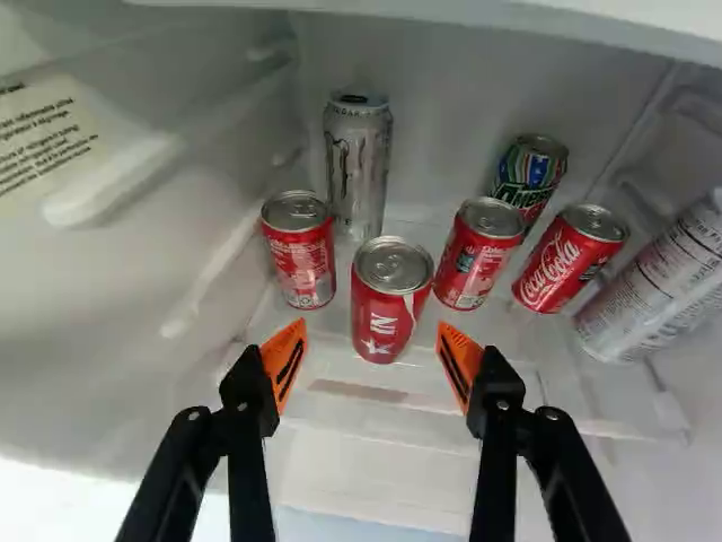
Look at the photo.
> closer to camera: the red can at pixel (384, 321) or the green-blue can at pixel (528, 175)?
The red can.
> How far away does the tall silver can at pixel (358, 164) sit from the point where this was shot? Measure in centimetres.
Approx. 25 centimetres.
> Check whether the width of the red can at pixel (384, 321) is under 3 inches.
Yes.
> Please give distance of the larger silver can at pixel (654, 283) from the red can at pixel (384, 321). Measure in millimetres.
Approx. 200 millimetres.
